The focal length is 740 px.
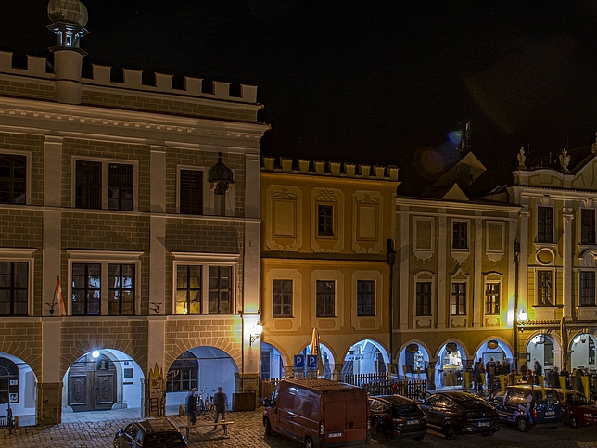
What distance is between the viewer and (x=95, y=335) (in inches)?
1121

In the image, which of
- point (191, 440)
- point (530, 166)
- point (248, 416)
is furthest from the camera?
point (530, 166)

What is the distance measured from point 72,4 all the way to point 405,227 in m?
17.6

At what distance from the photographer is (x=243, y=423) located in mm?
27611

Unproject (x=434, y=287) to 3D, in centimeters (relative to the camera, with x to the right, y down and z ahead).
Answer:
(675, 314, 3649)

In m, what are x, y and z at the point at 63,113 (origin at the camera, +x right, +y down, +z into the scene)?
(-8.81, -4.12, 28.31)

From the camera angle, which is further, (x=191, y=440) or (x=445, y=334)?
(x=445, y=334)

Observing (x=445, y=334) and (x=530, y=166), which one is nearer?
(x=445, y=334)

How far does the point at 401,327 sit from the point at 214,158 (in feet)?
40.5

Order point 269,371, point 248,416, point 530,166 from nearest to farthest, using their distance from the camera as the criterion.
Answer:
point 248,416 → point 269,371 → point 530,166

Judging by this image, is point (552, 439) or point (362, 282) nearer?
point (552, 439)

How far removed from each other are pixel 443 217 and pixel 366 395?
16434 millimetres

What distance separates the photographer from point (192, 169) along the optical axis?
3037 centimetres

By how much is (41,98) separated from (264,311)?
12457 millimetres

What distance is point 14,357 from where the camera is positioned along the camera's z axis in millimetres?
28413

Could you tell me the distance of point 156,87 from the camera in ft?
98.0

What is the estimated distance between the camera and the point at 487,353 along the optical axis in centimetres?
3855

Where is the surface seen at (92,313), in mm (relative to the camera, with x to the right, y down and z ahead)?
(-7914, 3436, 28649)

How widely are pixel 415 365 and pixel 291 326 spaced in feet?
25.6

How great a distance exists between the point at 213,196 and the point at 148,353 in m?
6.83

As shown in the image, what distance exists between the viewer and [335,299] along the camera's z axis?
33.9m

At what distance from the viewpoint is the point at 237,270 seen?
30.8 metres

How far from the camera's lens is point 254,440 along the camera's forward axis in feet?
80.6
